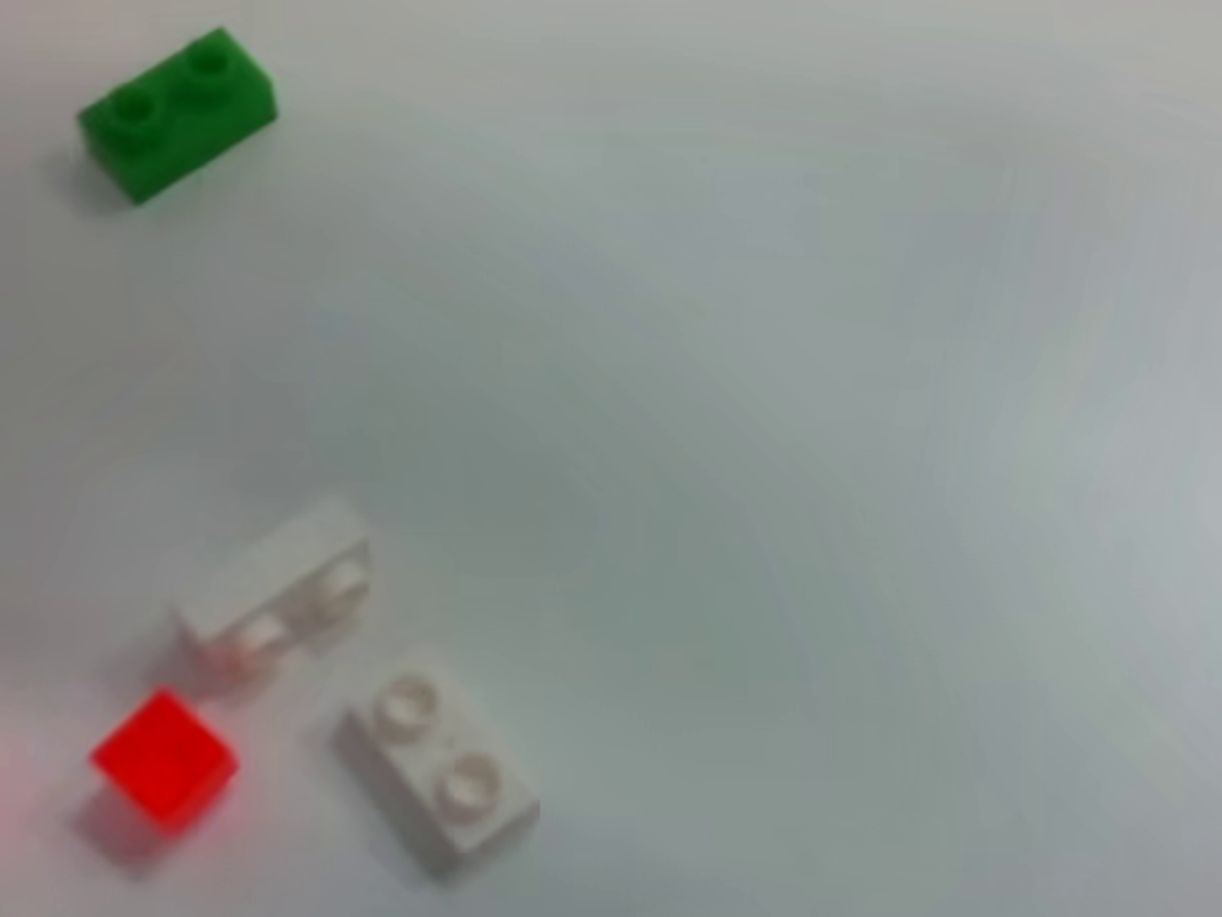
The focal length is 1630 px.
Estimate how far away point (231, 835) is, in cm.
25.3
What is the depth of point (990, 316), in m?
0.284
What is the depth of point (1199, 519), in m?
0.271
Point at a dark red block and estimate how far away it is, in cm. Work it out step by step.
Pixel: (169, 765)
Endpoints: (127, 720), (208, 801)
Apparent size = √((208 - 127)² + (801 - 720)²) = 115 px
Real size ≈ 1.7 cm
Distance from the camera = focal length · real size / apparent size = 1630 · 1.7 / 115 = 24.1 cm
